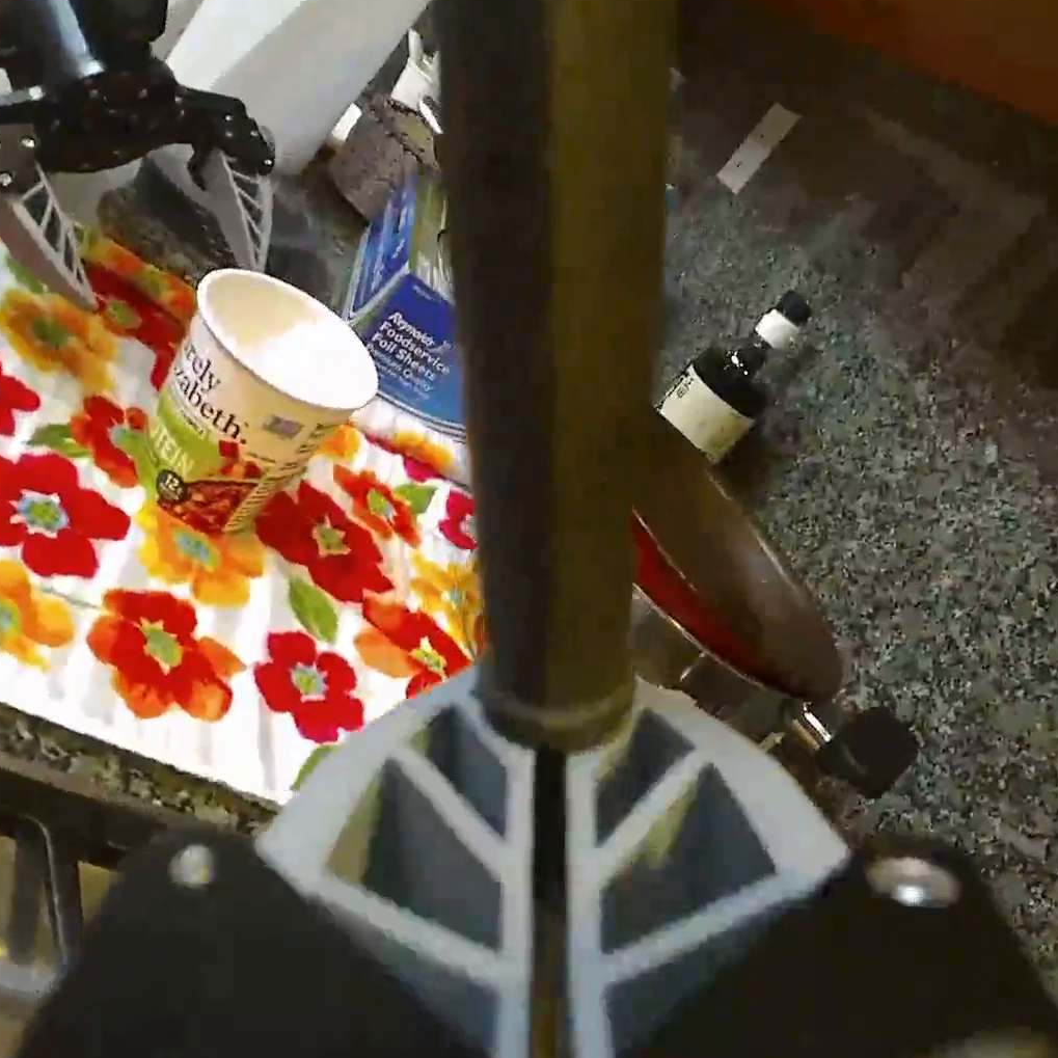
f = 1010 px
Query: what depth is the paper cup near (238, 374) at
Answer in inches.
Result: 16.3
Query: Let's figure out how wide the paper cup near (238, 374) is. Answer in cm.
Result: 7.4
